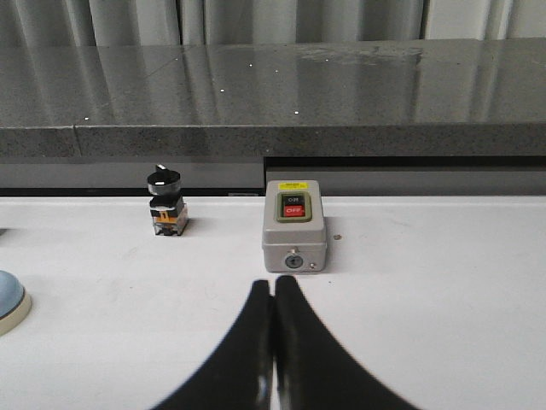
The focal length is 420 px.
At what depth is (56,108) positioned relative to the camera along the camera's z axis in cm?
56.6

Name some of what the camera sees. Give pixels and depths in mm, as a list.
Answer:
- grey start-stop button box (294, 224): 381 mm

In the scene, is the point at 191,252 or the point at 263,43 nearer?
the point at 191,252

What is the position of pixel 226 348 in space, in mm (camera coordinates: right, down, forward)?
(-8, 29, 78)

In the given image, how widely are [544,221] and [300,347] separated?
48.4 centimetres

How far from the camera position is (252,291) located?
0.101 metres

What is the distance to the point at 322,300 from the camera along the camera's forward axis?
0.363 metres

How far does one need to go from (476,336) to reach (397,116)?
0.266 metres

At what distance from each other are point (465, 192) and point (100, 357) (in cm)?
43.5

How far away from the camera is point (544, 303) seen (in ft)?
1.149

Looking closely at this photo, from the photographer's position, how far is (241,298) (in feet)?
1.213

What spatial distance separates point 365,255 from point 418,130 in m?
0.159

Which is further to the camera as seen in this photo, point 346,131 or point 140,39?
point 140,39

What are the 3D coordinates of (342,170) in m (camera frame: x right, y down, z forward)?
(0.088, -0.030, 0.514)

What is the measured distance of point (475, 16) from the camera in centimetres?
97.2

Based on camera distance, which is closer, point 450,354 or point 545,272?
point 450,354

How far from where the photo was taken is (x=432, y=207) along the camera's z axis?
495 millimetres

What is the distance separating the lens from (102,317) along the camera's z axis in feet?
1.162
